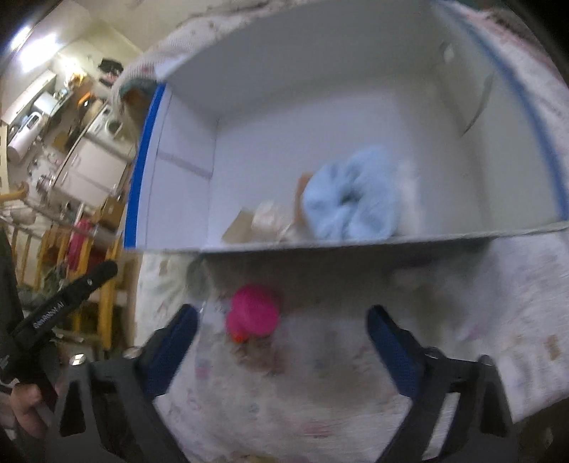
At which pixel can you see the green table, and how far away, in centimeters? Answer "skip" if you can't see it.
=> skip
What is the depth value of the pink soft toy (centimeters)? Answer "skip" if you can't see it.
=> About 17.1 cm.
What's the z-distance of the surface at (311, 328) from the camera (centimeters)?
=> About 18.3 cm.
